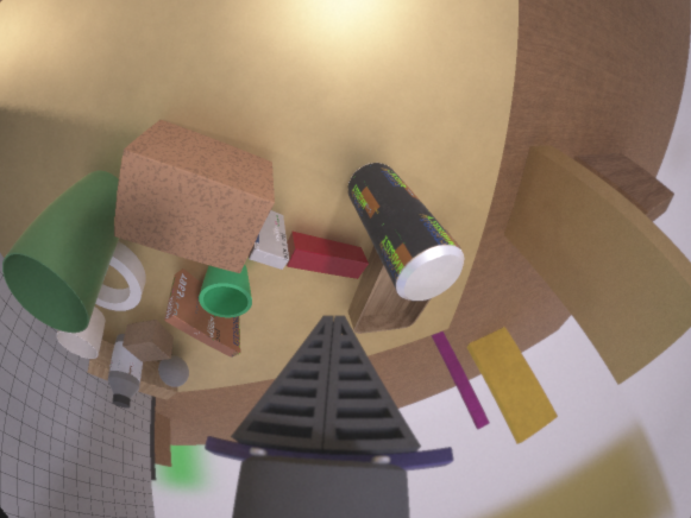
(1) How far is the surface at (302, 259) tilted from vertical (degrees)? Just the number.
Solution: 90
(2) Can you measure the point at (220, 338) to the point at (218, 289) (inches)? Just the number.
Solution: 2.3
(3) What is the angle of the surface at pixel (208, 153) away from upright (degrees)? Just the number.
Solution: 0
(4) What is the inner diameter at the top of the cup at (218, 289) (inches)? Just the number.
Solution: 1.9
